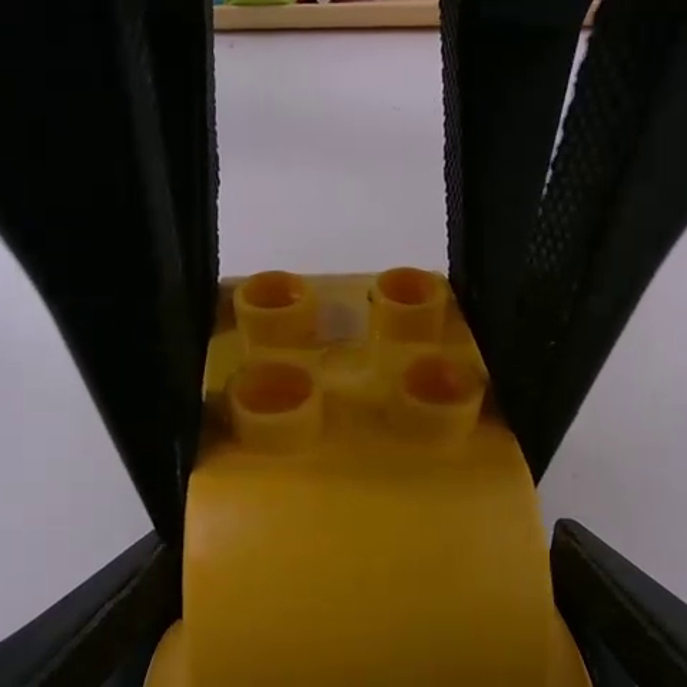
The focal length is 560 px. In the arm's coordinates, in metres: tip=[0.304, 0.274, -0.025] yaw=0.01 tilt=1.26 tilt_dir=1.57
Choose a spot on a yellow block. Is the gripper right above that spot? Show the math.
Yellow block: pixel (368, 544)
Spot straight below the gripper: (372, 555)
Gap right in the image ≈ -0.001 m
Gap up in the image ≈ -0.020 m
Image right, in the arm's axes = (cos(yaw), sin(yaw)) = (cos(0.01), sin(0.01)) = (1.000, 0.010)
Image up, in the arm's axes = (-sin(yaw), cos(yaw)) = (-0.010, 1.000)
Move = gap right × image right + gap up × image up = -0.001 × (1.000, 0.010) + (-0.020) × (-0.010, 1.000) = (-0.001, -0.020) m
Target = tip + move = (0.304, 0.274) + (-0.001, -0.020) = (0.303, 0.254) m
Distance to move = √((-0.001)² + (-0.020)²) = 0.02002 m
Lined up (within 0.02 m)? 0.02002 ≥ 0.02, so no
